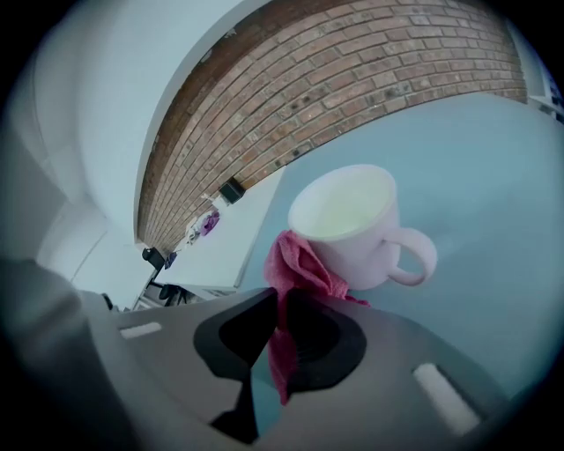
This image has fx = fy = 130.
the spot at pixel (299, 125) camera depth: 19.3 in
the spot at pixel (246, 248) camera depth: 11.4 in
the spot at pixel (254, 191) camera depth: 24.6 in
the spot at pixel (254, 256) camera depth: 10.3 in
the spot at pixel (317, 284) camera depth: 3.9 in
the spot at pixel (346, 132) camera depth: 18.5 in
